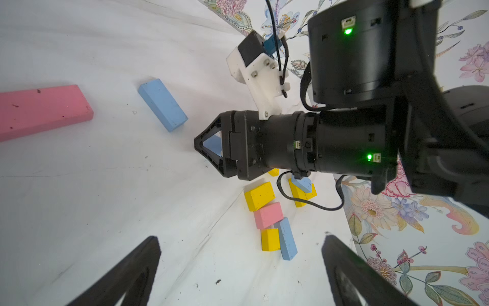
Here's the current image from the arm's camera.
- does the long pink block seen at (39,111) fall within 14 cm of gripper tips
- Nope
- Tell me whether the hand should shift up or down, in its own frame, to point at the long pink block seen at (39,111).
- Up
